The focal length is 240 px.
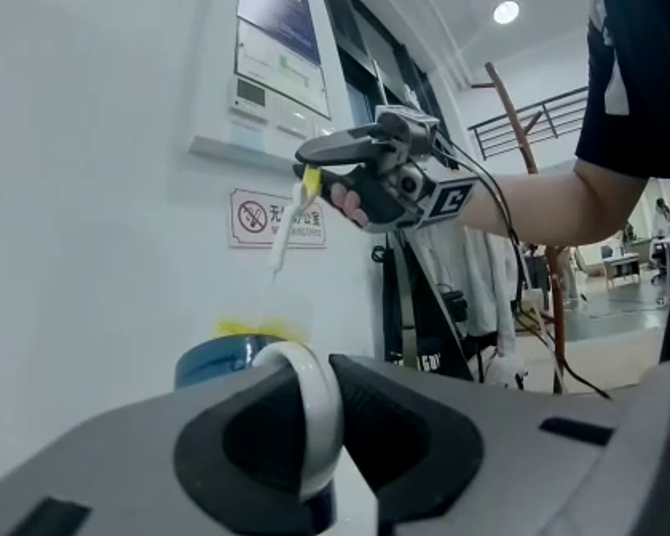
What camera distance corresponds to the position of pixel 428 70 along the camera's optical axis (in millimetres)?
3641

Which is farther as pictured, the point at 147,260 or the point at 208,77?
the point at 208,77

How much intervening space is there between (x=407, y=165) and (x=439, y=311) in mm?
457

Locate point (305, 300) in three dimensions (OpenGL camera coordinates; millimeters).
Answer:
(-63, -71, -517)

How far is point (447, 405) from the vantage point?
0.07m

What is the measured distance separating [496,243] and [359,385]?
127.8 cm

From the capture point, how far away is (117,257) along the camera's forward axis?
260 millimetres

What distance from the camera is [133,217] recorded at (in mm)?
279

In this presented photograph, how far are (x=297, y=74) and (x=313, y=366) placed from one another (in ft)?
2.30

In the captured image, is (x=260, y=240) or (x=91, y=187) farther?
(x=260, y=240)

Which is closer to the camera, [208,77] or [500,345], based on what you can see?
[208,77]

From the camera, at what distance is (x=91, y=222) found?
233mm

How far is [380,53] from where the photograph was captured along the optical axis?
8.562ft

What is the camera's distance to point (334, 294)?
0.59 metres

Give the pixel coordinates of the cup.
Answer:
(217, 361)

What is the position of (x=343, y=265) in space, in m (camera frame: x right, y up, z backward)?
(0.023, 0.006, -0.630)

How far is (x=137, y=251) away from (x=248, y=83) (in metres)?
0.39

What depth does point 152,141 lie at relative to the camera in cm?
29.8
